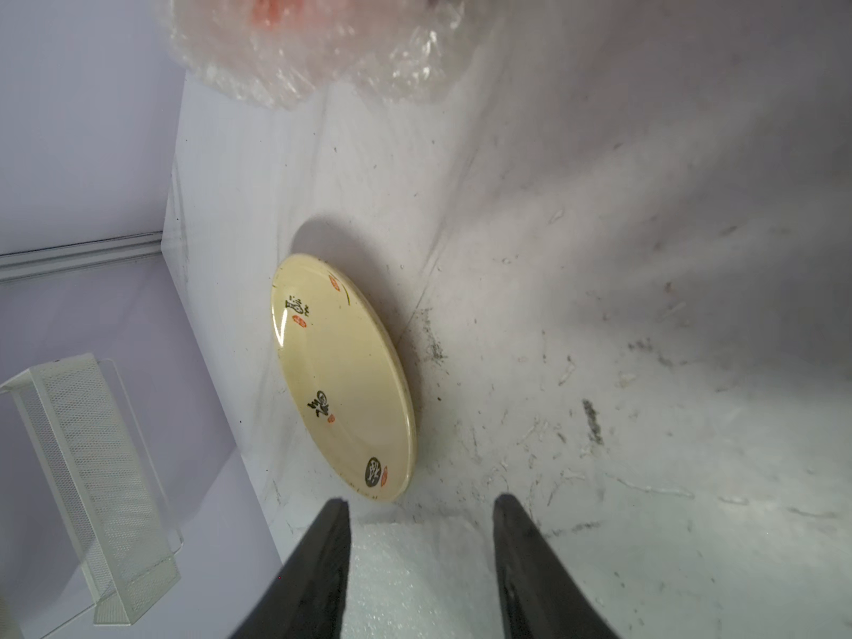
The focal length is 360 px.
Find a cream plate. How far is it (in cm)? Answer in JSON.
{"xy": [336, 351], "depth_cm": 25.2}
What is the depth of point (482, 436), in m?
0.167
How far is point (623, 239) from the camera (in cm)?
10.0
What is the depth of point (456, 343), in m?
0.163
